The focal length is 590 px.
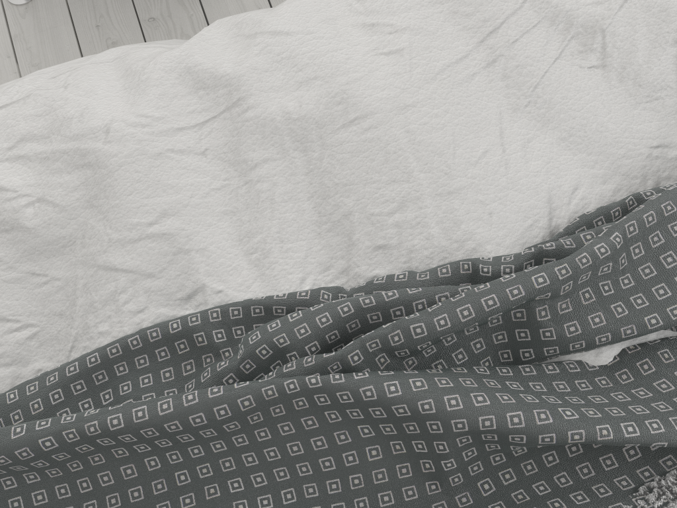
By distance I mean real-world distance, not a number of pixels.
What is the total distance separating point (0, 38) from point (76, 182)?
0.90 metres

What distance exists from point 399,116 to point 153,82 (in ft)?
0.97

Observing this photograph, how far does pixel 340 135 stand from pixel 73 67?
15.3 inches

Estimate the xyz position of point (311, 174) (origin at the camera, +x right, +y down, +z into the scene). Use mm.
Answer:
(-30, -87, 646)

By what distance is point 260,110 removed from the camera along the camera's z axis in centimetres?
66

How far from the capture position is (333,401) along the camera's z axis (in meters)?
0.51

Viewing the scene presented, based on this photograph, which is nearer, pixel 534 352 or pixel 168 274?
pixel 534 352

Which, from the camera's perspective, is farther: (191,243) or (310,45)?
(310,45)

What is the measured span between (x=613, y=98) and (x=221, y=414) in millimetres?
535

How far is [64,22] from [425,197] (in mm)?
1110

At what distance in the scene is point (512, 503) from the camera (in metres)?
0.51

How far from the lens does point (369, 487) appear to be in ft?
1.74

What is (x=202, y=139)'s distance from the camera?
68 cm

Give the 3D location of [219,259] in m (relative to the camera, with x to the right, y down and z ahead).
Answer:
(-0.13, 0.01, 0.63)

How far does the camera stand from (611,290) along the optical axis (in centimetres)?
54

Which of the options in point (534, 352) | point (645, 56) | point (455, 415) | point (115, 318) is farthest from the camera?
point (645, 56)

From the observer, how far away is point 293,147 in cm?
65

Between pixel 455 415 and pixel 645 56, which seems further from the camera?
pixel 645 56

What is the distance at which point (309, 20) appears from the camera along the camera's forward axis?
2.30 ft

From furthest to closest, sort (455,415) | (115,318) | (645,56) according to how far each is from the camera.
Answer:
(645,56)
(115,318)
(455,415)

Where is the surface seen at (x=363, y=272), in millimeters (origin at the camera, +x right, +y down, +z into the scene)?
(26, 20, 609)

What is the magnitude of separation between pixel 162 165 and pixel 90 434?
0.29 metres

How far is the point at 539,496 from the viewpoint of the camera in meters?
0.51
